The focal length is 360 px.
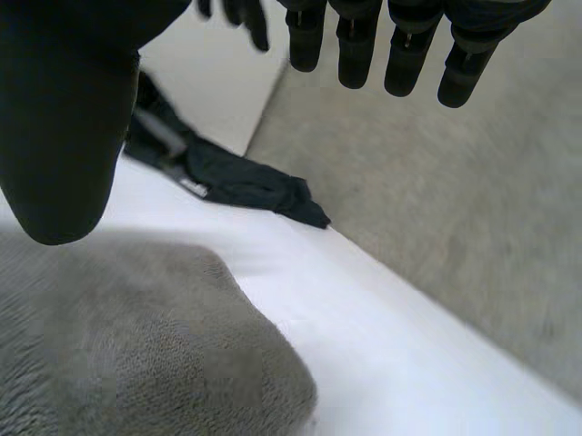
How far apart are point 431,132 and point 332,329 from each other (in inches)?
18.60

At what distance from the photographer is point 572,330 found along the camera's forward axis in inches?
21.08

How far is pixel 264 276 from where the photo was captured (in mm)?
436

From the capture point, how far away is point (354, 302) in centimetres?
48.8

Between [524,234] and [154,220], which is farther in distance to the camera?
[524,234]

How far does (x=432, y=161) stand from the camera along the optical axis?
68.7 centimetres

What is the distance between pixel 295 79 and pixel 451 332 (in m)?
0.691

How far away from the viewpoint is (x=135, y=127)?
60.3cm

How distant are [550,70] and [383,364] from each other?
1.800ft

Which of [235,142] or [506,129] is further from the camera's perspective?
[235,142]

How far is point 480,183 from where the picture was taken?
2.070 feet

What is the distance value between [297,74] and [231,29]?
197 millimetres

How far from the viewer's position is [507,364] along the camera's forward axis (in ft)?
1.822

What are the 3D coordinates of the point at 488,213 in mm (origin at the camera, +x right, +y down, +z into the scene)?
(349, -4, 619)

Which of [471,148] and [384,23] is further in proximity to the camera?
[384,23]

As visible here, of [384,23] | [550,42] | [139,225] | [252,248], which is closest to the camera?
[139,225]

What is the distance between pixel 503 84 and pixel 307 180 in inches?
17.27

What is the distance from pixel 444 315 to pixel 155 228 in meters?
0.502

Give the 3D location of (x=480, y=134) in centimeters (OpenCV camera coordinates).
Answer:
(34.4, -14.4, 63.5)

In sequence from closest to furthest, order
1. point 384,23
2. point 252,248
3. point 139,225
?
point 139,225
point 252,248
point 384,23

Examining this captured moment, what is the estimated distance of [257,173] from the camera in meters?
0.749

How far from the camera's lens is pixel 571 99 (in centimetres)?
55.6

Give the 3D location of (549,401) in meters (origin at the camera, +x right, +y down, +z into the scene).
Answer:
(0.368, 0.263, 0.499)
